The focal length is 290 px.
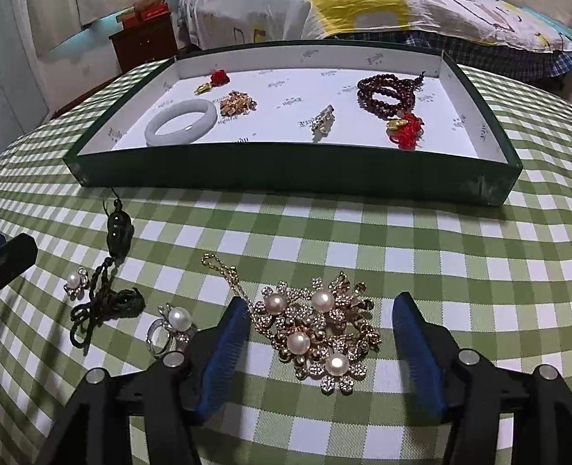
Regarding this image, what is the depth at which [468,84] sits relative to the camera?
18.7 cm

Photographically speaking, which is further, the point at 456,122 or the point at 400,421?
the point at 456,122

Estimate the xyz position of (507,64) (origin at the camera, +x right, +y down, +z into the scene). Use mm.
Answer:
(696, -556, 612)

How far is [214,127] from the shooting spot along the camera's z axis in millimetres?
233

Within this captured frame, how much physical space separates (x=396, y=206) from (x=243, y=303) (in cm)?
10.1

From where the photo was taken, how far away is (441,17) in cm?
44.9

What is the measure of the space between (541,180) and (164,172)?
277 mm

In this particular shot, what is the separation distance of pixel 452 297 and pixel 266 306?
8.8 centimetres

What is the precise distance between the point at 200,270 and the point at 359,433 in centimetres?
10.9

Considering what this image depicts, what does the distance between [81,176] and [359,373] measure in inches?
9.87

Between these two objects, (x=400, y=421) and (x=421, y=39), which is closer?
(x=400, y=421)

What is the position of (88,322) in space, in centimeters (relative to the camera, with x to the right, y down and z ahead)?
(-11.7, 5.1, 13.4)

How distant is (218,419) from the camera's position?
0.101 metres

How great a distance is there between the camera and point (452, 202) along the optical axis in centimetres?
15.3

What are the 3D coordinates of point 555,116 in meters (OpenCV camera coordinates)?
(0.329, -0.147, 0.219)

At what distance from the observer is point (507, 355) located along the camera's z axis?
96mm

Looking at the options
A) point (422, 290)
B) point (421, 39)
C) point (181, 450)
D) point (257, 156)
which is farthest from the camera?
point (421, 39)

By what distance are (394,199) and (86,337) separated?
19.8cm

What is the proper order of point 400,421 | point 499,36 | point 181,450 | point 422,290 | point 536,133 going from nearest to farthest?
1. point 181,450
2. point 400,421
3. point 422,290
4. point 536,133
5. point 499,36

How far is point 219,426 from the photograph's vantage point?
9.9cm

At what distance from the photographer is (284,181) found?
167 millimetres

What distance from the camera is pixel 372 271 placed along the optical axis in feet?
0.442

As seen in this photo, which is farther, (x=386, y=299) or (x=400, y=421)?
(x=386, y=299)
